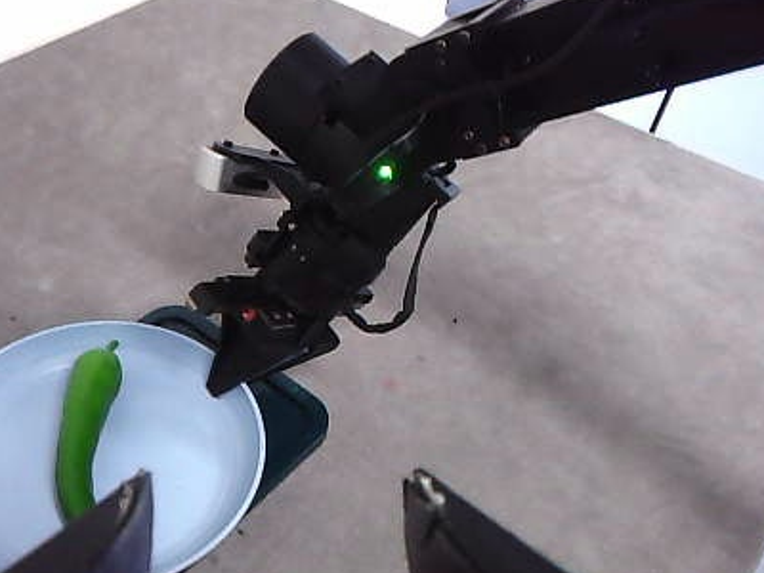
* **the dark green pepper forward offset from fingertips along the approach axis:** 0.392 meters.
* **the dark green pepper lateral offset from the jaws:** 0.118 meters left.
